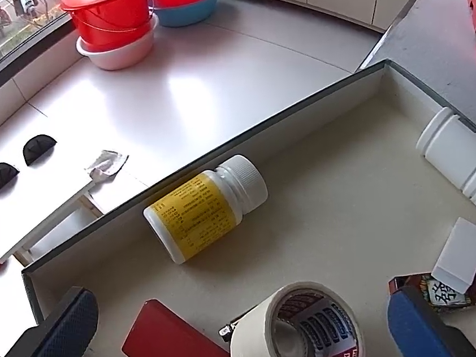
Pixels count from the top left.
Operator: If a level laser beam moves downward across the image from its top, which of the white jar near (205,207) or the tape roll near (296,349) does it cross first?
Robot: The white jar.
Operator: To tow the white jar over to the tape roll, which way should the robot drag it, left or right?
Robot: Right.
Operator: If the picture were gradually cropped from its right side, which of the white jar or the tape roll would survive longer?
Robot: The white jar.
